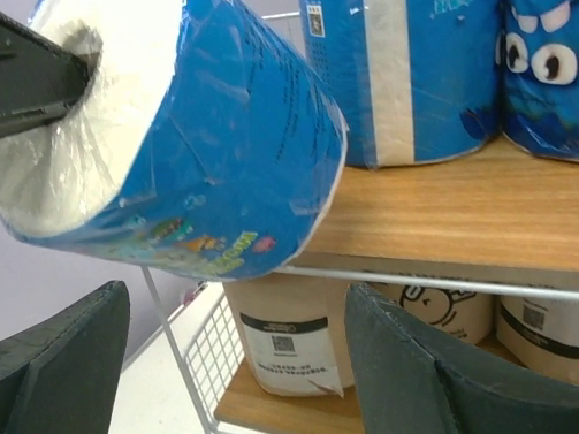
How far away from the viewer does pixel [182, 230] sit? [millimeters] 165 millimeters
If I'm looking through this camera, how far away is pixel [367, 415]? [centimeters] 12.4 centimeters
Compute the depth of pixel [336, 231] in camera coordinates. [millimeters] 245 millimeters
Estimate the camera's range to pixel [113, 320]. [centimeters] 12.6 centimeters
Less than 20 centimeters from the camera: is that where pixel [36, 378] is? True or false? true
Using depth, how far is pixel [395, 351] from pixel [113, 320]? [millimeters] 71 millimeters
